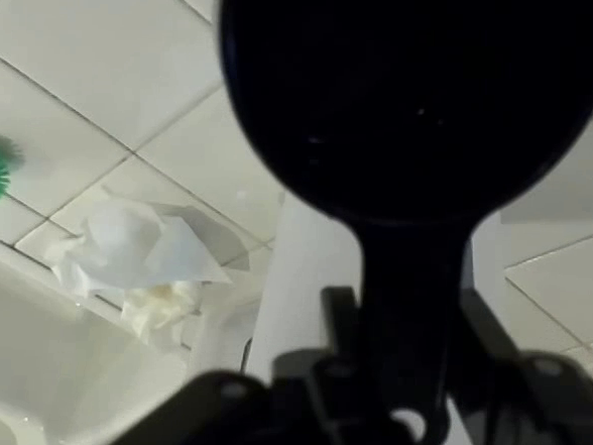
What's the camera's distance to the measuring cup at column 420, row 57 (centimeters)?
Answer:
Close to 15.1 cm.
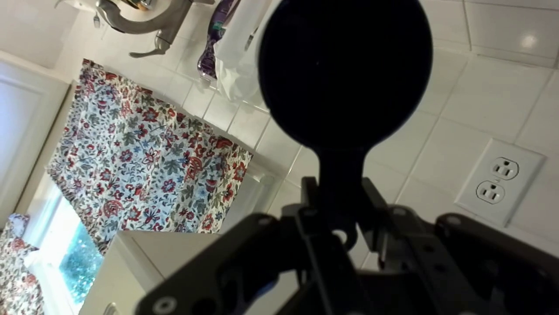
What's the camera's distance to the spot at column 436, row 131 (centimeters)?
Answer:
Close to 53.7 cm.
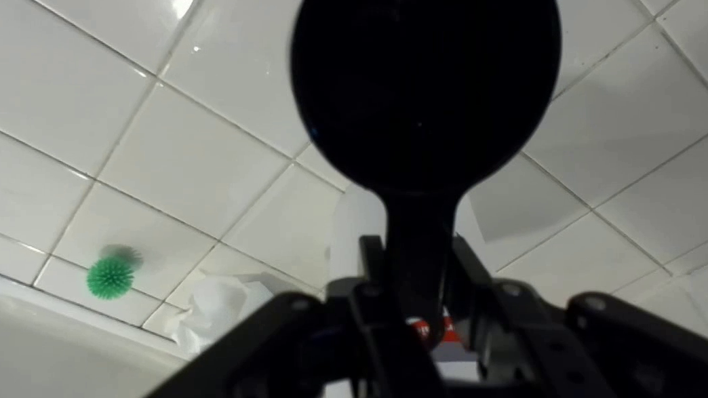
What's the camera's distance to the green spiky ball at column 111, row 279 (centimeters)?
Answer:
Close to 41.9 cm.
